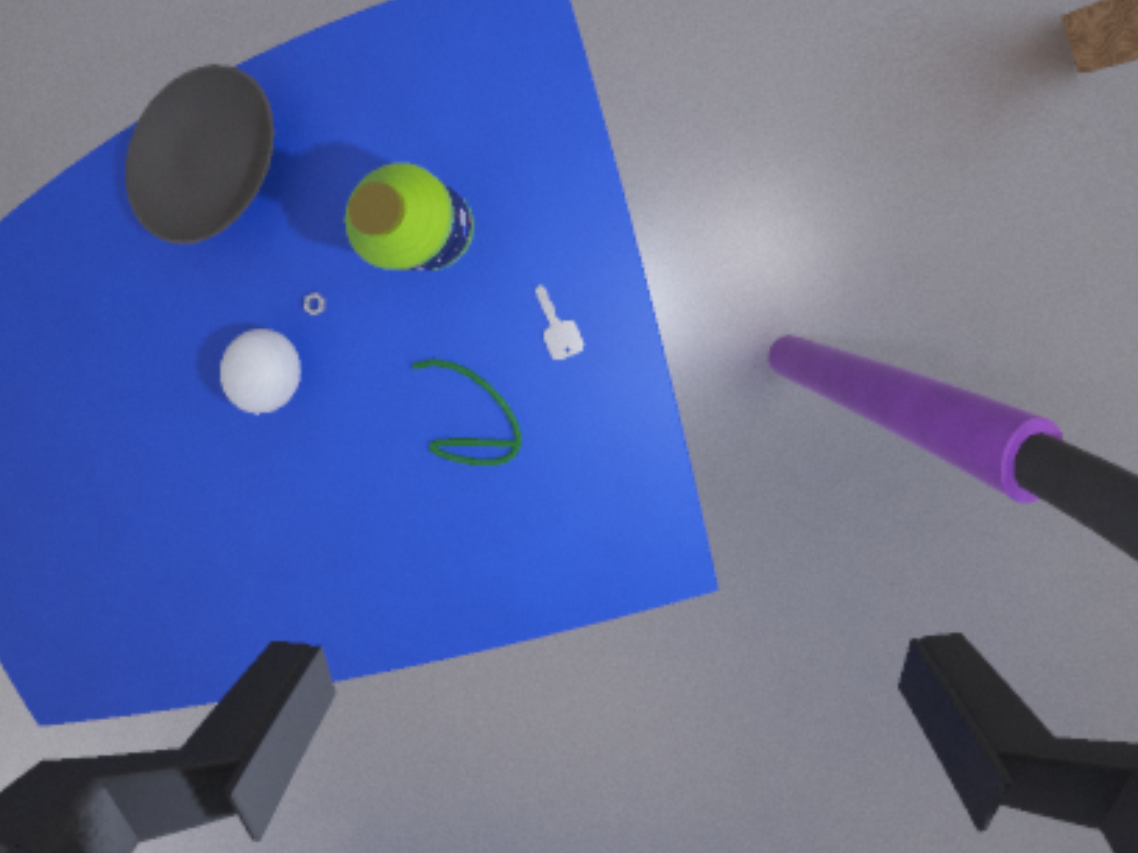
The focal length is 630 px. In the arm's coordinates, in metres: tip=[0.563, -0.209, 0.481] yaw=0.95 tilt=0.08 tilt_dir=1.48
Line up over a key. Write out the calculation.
Key: at (559, 330)
Where the gripper would land: (574, 345)
Gap right in the picture ~ -0.012 m
Gap up in the picture ~ 0.013 m
Picture right, in the arm's axes = (cos(yaw), sin(yaw)) = (cos(0.95), sin(0.95)) = (0.582, 0.813)
Picture up, in the arm's axes = (-sin(yaw), cos(yaw)) = (-0.813, 0.582)
Move = gap right * picture right + gap up * picture up = -0.012 * (0.582, 0.813) + 0.013 * (-0.813, 0.582) = (-0.018, -0.002) m
New position = tip + move = (0.563, -0.209) + (-0.018, -0.002) = (0.545, -0.211) m
Length of the move = sqrt((-0.018)**2 + (-0.002)**2) = 0.018 m
Lined up before the move (within 0.02 m)? 0.018 < 0.02, so yes
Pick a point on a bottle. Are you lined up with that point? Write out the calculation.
Bottle: at (408, 218)
Where the gripper would land: (574, 345)
Gap right in the picture ~ -0.096 m
Gap up in the picture ~ 0.093 m
Picture right, in the arm's axes = (cos(yaw), sin(yaw)) = (cos(0.95), sin(0.95)) = (0.582, 0.813)
Picture up, in the arm's axes = (-sin(yaw), cos(yaw)) = (-0.813, 0.582)
Move = gap right * picture right + gap up * picture up = -0.096 * (0.582, 0.813) + 0.093 * (-0.813, 0.582) = (-0.131, -0.024) m
New position = tip + move = (0.563, -0.209) + (-0.131, -0.024) = (0.432, -0.233) m
Length of the move = sqrt((-0.131)**2 + (-0.024)**2) = 0.133 m
Lined up (within 0.02 m)? 0.133 >= 0.02, so no
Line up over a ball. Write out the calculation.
Ball: at (260, 372)
Where the gripper would land: (574, 345)
Gap right in the picture ~ -0.235 m
Gap up in the picture ~ 0.002 m
Picture right, in the arm's axes = (cos(yaw), sin(yaw)) = (cos(0.95), sin(0.95)) = (0.582, 0.813)
Picture up, in the arm's axes = (-sin(yaw), cos(yaw)) = (-0.813, 0.582)
Move = gap right * picture right + gap up * picture up = -0.235 * (0.582, 0.813) + 0.002 * (-0.813, 0.582) = (-0.138, -0.190) m
New position = tip + move = (0.563, -0.209) + (-0.138, -0.190) = (0.425, -0.399) m
Length of the move = sqrt((-0.138)**2 + (-0.190)**2) = 0.235 m
Lined up before the move (within 0.02 m)? 0.235 >= 0.02, so no
